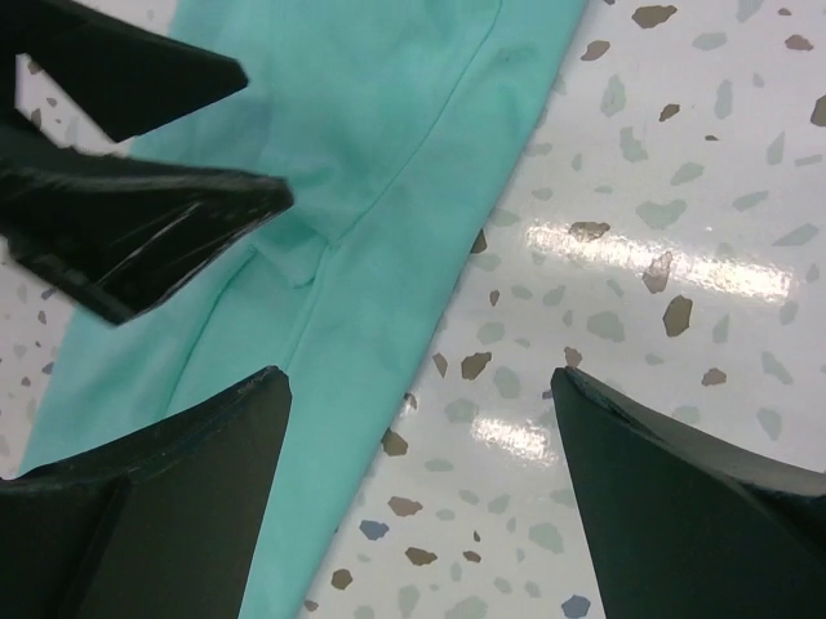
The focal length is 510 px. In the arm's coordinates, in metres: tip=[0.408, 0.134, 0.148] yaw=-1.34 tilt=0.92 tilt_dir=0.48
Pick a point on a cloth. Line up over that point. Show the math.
Cloth: at (394, 110)
Spot straight below the gripper: (498, 350)
Offset right in the image ≈ -0.055 m
Offset up in the image ≈ 0.134 m
Image right, in the arm's axes = (cos(yaw), sin(yaw)) = (cos(-1.34), sin(-1.34)) = (0.229, -0.973)
Image up, in the arm's axes = (-sin(yaw), cos(yaw)) = (0.973, 0.229)
Move = offset right × image right + offset up × image up = -0.055 × (0.229, -0.973) + 0.134 × (0.973, 0.229) = (0.118, 0.084) m
Goal = tip + move = (0.408, 0.134) + (0.118, 0.084) = (0.526, 0.218) m
Distance to move = √(0.118² + 0.084²) = 0.145 m
Lined up before the move (within 0.02 m)? 0.145 ≥ 0.02, so no
